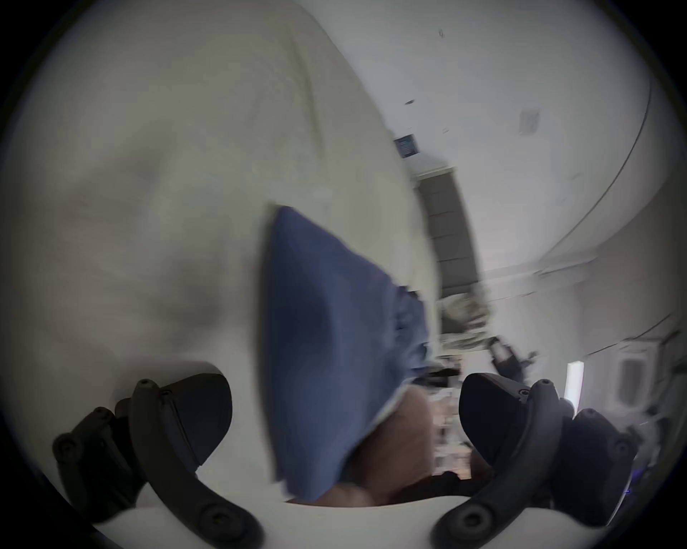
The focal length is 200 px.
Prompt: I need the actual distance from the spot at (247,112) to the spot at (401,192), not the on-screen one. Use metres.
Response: 0.644 metres

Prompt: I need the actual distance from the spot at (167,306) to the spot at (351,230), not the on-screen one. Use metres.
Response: 0.215 metres

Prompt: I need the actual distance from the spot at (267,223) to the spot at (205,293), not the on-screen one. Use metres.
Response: 0.064 metres

